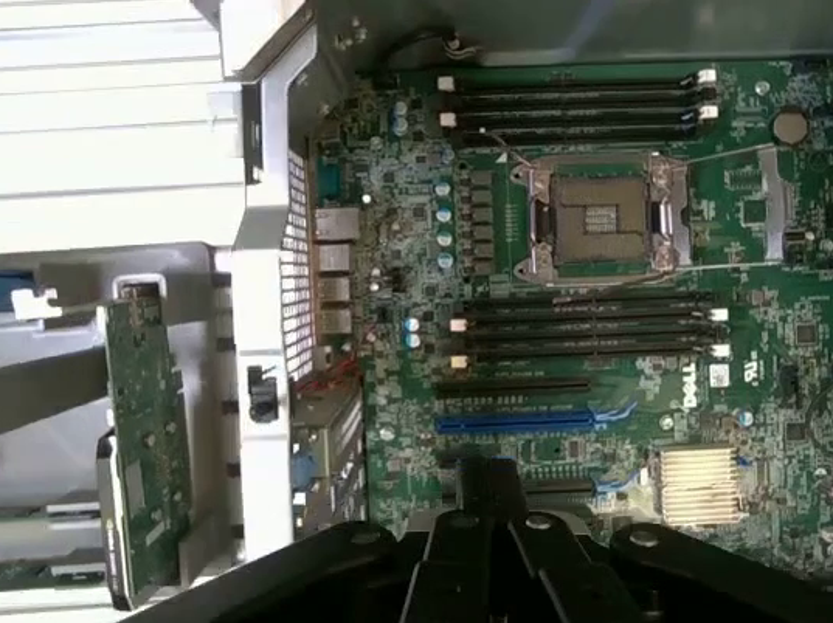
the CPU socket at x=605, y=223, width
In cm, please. Measured across, the CPU socket at x=605, y=223 comes to 8.6 centimeters.
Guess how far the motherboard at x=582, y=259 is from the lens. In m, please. The range from the camera to the motherboard at x=582, y=259 is 0.353 meters.
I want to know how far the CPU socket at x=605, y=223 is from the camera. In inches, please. The depth of the CPU socket at x=605, y=223 is 14.0 inches.
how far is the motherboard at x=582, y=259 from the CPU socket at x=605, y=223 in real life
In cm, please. A string stretched from the CPU socket at x=605, y=223 to the motherboard at x=582, y=259 would measure 2.5 centimeters.
